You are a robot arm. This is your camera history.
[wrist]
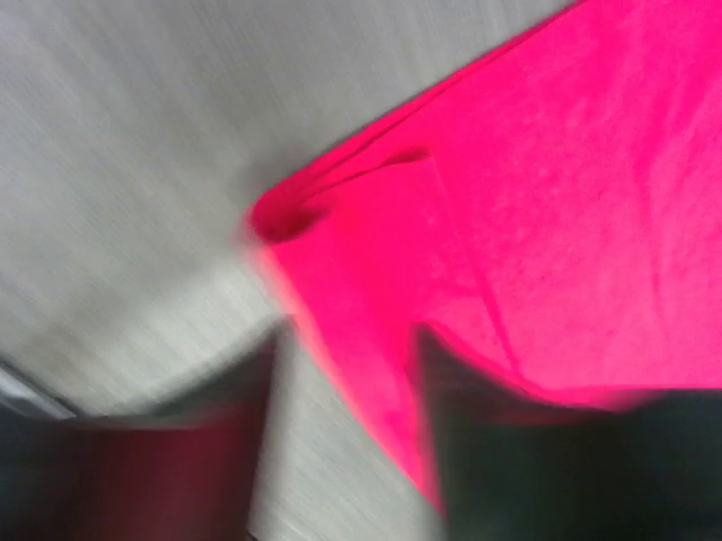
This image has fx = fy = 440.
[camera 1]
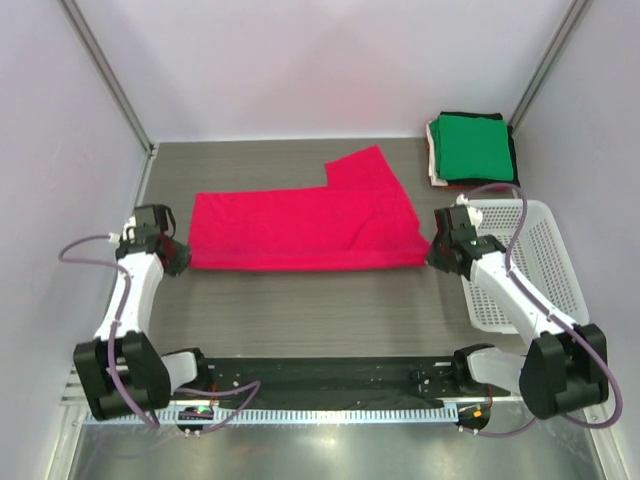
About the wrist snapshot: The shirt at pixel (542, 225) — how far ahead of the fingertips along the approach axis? About 0.095m.
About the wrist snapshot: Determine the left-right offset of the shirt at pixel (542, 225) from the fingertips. 0.104m right, roughly.
